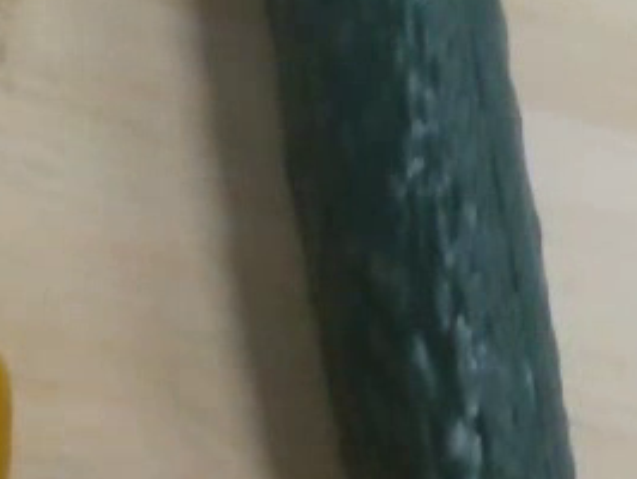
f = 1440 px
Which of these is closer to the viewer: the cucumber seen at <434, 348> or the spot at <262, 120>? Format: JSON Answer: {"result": "cucumber seen at <434, 348>"}
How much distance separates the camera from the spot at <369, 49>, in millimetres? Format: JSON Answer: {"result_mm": 216}
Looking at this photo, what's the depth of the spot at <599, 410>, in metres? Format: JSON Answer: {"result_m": 0.256}
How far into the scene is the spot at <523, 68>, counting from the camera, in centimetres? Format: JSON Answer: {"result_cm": 27.1}
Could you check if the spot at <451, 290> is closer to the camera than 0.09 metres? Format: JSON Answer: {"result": false}
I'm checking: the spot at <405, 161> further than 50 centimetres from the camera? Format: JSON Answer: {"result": false}
